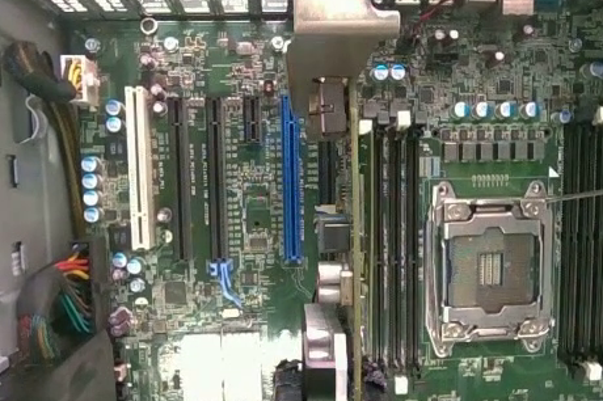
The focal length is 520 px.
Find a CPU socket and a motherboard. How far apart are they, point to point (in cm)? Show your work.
CPU socket: at (485, 247), depth ≈ 29.9 cm
Motherboard: at (501, 115), depth ≈ 29.0 cm
Gap across the image ≈ 7.5 cm
Depth gap = 29.9 - 29.0 = 0.9 cm
Distance = √(gap across the image² + depth gap²) = √(7.5² + 0.9²) = 7.6 cm
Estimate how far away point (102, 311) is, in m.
0.275
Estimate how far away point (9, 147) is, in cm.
22.3
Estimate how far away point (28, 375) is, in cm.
20.1
